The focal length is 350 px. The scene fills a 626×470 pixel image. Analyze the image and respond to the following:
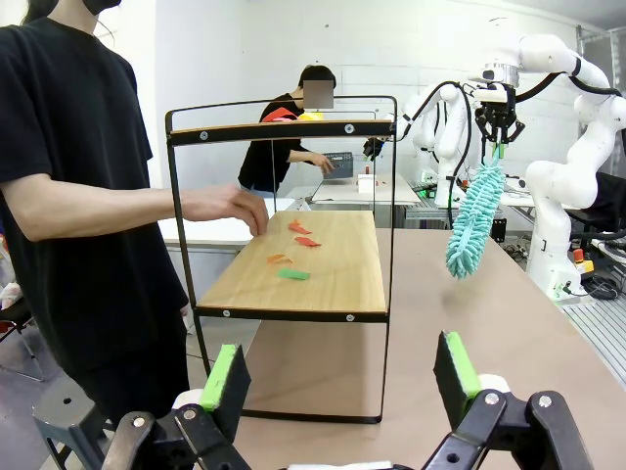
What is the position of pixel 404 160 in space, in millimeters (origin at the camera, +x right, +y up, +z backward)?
(780, 693, -2932)

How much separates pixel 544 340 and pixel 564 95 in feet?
12.130

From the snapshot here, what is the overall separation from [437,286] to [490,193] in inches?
9.01

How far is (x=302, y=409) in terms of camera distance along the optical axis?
1.362 ft

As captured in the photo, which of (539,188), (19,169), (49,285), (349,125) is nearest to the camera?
(349,125)

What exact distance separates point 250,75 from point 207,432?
11.855ft

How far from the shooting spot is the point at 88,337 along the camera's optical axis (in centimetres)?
47.1

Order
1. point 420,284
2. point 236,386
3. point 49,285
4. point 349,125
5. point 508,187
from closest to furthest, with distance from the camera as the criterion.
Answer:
point 236,386 < point 349,125 < point 49,285 < point 420,284 < point 508,187

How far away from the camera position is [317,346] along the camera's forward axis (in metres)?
0.547

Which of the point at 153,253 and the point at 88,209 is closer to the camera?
the point at 88,209

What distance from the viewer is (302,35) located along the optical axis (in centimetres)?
305.8

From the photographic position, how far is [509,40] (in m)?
0.648

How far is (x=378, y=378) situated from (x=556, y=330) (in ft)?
1.177

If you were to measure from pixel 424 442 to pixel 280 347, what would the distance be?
0.912 feet

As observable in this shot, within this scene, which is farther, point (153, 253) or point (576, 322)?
point (576, 322)

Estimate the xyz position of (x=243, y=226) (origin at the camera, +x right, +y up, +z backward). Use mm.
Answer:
(-245, 48, -1208)

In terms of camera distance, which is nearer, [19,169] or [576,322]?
[19,169]

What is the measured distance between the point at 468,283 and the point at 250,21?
3.374 meters

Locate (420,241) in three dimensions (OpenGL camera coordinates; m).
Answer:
(0.309, -0.002, -0.998)

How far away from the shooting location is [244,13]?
299.6cm

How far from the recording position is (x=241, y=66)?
308.2 centimetres

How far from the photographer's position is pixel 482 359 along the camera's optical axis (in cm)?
48.2

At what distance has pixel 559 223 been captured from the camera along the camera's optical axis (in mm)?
828
